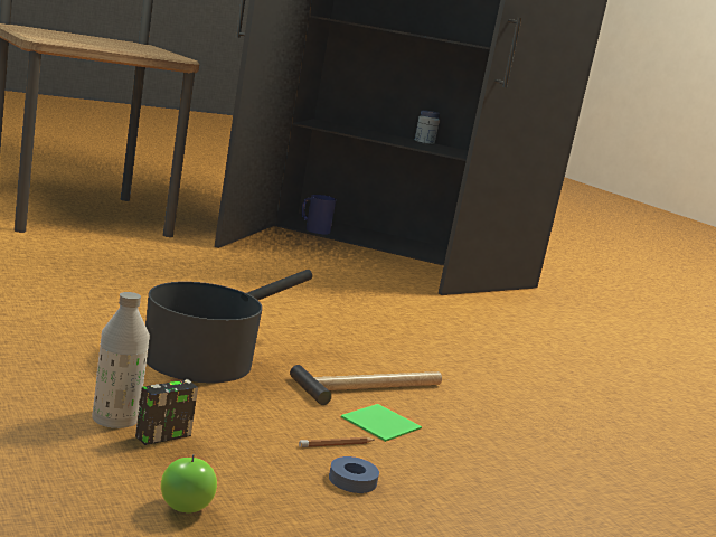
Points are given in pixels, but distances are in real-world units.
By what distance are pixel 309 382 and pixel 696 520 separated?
2.111 ft

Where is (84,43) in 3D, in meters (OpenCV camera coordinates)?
(-0.673, -0.555, 2.224)

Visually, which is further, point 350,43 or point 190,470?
point 350,43

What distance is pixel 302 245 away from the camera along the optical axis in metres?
2.564

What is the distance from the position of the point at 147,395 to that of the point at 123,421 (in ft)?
0.259

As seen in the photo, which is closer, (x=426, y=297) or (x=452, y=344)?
(x=452, y=344)

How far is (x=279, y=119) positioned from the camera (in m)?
2.547

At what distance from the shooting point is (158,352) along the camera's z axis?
153.4 cm

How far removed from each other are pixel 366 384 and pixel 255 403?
0.738ft

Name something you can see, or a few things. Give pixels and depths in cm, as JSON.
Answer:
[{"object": "box", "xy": [166, 412], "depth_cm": 129.2}, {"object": "pot", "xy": [203, 338], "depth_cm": 150.7}, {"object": "pencil", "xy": [335, 442], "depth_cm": 139.2}, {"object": "tile", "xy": [380, 422], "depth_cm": 150.2}]

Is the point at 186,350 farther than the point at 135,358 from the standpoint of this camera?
Yes

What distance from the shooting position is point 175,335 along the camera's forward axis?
59.43 inches

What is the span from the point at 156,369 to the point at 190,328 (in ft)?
0.354

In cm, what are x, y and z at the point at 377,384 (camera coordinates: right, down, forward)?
(3.5, 20.7, 163.5)

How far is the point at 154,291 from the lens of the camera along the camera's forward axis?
1.609m

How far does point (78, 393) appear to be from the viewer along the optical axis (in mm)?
1406

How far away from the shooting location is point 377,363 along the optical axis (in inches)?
69.91

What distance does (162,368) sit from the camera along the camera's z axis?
153.4cm
